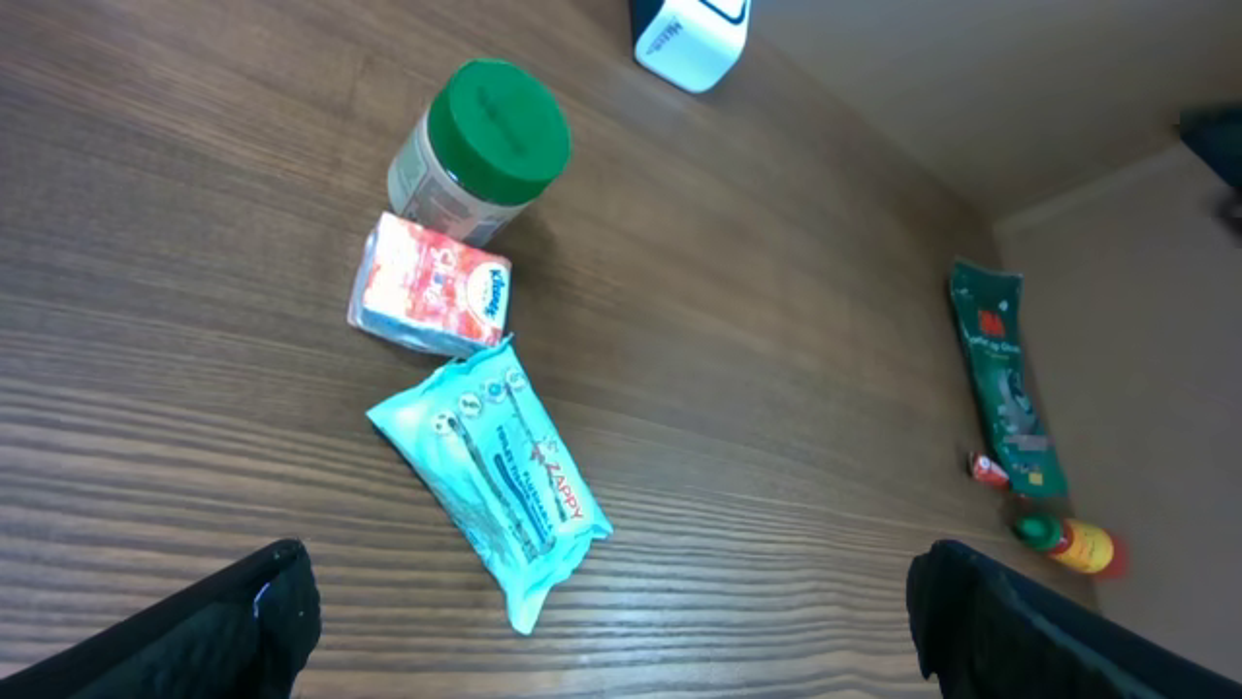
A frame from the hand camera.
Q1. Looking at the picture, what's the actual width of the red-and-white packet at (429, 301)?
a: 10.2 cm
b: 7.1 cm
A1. b

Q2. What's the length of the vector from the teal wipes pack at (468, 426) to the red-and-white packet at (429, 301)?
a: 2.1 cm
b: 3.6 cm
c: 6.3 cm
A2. c

